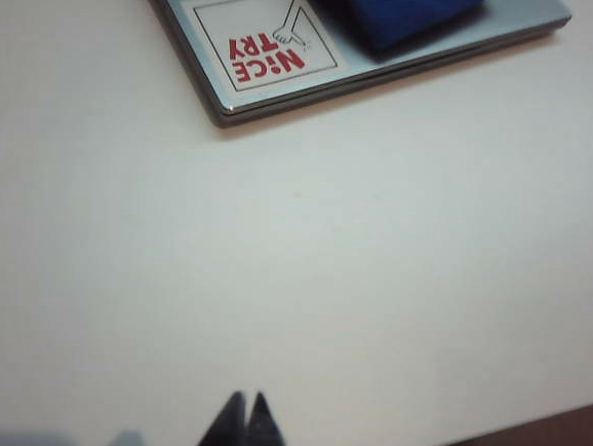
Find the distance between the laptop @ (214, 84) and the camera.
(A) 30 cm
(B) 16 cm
(A)

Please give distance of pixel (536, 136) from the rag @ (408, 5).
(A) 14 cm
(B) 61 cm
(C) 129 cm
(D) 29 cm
(A)

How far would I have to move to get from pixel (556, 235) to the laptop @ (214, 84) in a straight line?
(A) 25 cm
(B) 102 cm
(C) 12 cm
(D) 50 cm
(A)

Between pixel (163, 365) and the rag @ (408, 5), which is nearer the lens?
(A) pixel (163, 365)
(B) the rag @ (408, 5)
(A)

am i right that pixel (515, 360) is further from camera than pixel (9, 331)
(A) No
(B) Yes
(B)

